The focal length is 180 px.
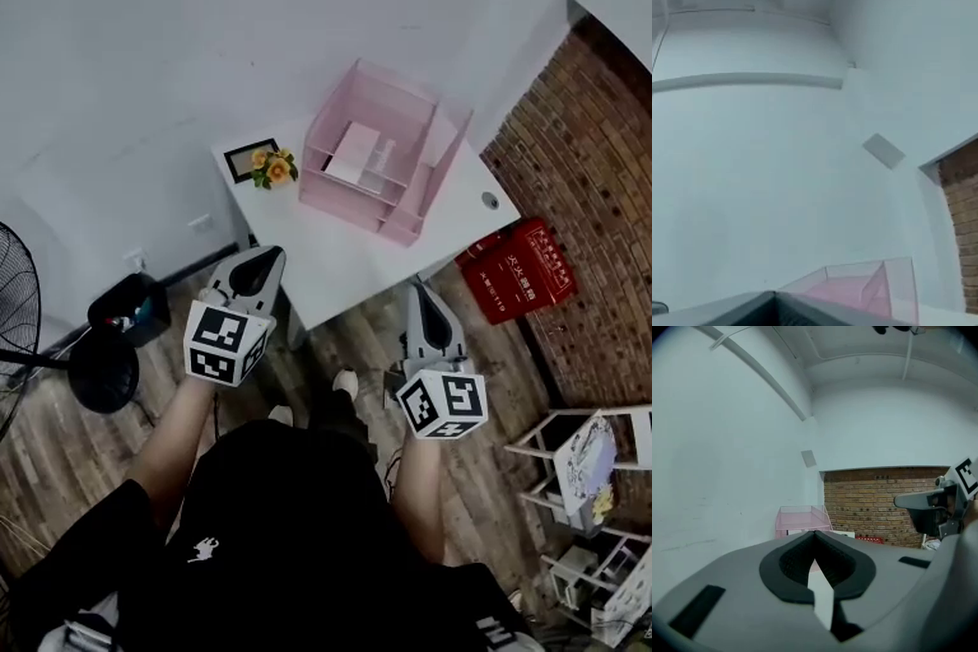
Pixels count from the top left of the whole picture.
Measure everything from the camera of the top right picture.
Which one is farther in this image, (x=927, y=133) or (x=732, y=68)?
(x=732, y=68)

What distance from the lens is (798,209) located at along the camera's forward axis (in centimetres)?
77.8

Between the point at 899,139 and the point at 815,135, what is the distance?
46.6 centimetres

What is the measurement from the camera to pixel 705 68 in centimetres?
91.6

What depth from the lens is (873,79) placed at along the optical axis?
1.18 m

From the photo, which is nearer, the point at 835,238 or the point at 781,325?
the point at 781,325

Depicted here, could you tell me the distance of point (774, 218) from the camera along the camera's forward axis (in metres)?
0.72

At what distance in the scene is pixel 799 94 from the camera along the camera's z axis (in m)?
1.11

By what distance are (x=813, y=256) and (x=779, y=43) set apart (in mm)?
1388

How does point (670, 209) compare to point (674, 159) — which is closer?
point (670, 209)

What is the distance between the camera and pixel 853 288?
52.8cm

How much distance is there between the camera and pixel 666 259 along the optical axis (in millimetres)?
485

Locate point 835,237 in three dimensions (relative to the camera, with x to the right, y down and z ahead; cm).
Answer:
(10.1, 33.4, 78.0)

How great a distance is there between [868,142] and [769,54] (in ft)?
2.77

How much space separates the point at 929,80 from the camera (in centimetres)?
84.8

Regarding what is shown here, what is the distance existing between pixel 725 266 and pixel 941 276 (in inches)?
40.01

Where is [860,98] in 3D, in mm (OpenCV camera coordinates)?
(273, -388, 1098)
